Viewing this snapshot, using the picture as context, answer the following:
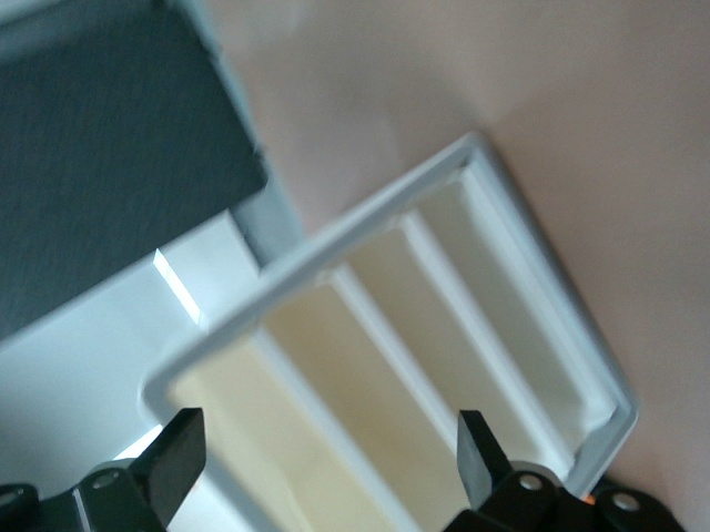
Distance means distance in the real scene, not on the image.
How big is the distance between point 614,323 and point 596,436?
10.2cm

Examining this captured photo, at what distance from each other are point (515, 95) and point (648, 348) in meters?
0.217

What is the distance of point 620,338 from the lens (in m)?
0.345

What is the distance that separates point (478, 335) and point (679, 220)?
149 mm

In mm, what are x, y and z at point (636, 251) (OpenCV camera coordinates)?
(188, -13, 289)

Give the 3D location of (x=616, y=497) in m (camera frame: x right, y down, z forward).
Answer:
(0.059, 0.052, 0.098)

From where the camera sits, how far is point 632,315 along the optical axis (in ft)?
1.055

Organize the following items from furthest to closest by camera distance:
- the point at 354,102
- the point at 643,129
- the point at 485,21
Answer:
the point at 354,102
the point at 485,21
the point at 643,129

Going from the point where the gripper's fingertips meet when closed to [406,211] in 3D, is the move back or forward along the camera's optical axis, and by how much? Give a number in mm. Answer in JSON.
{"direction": "forward", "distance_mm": 144}

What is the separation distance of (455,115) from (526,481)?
0.992 feet

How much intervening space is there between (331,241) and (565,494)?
0.662 ft

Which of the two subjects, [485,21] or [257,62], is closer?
[485,21]

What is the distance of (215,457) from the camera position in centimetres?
24.3

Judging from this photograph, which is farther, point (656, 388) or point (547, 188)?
point (656, 388)

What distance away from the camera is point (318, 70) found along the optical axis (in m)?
0.456

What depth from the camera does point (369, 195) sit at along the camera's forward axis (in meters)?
0.525

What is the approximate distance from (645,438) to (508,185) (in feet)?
0.876

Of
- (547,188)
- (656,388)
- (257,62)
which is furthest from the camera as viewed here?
(257,62)

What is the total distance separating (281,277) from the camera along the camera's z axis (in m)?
0.265

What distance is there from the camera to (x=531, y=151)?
12.17 inches

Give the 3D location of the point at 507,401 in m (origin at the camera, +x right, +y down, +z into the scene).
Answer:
(0.123, 0.108, 0.354)

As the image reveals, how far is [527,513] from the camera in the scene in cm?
9.3

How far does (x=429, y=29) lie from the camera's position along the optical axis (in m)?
0.318

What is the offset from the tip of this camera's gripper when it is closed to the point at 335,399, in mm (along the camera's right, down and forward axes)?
(-5, 22, 116)

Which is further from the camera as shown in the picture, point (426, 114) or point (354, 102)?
point (354, 102)

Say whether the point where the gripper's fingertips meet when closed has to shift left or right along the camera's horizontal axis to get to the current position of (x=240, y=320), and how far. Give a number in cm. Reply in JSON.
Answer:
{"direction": "left", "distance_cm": 5.9}

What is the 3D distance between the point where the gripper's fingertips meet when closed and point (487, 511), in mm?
85
